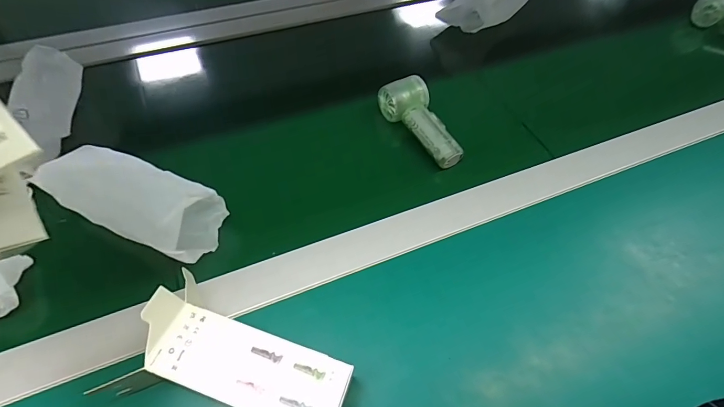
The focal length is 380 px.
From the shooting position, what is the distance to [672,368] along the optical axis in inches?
12.11

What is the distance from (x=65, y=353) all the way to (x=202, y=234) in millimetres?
134

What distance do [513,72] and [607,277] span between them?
859 mm

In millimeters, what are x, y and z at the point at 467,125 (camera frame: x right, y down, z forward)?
(145, -107, 523)

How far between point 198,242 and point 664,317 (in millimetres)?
411

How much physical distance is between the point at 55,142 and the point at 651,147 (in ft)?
2.41

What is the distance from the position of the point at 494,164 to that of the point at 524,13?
0.71 meters

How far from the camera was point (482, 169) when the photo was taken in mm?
524

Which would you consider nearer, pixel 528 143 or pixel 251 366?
pixel 251 366

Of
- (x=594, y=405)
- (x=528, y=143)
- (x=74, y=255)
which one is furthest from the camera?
(x=528, y=143)

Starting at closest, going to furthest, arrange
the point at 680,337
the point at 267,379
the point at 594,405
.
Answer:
the point at 267,379 < the point at 594,405 < the point at 680,337

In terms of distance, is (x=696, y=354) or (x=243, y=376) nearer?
(x=243, y=376)

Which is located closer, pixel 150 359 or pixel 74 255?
pixel 150 359

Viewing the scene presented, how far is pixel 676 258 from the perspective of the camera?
350mm

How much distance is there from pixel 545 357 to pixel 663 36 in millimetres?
639

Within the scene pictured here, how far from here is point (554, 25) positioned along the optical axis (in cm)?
92.8

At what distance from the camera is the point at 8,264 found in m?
0.31

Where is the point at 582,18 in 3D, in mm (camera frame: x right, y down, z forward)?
(489, -411, 846)

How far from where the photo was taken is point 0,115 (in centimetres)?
15.5

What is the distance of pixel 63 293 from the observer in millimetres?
345

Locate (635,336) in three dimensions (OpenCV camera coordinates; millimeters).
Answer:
(227, 111, 317)

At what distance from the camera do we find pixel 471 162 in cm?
53.3

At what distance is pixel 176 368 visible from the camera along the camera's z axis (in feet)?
0.78
